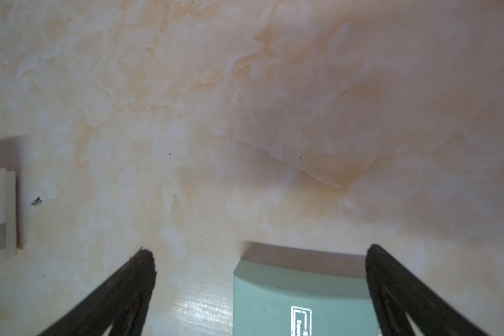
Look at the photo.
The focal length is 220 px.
Counting only the direction the gripper points, the pale green box at pixel column 290, row 303 is ahead of the jaw tips by 0.006 m.
Measured sideways from the fingers, the position of the pale green box at pixel column 290, row 303 is 0.016 m to the right.
In the gripper frame, the pale green box at pixel column 290, row 303's up/down displacement from the approach line is 0.041 m down.
